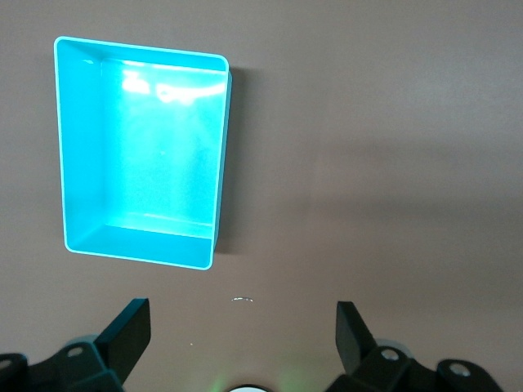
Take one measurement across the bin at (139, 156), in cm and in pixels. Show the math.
Physical size ≈ 24.2 cm
Edges: (59, 146), (224, 162)
Apparent size = √((224 - 59)² + (162 - 146)²) = 166 px
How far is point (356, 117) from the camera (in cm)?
53.0
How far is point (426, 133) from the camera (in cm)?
53.3
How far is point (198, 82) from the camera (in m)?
0.53
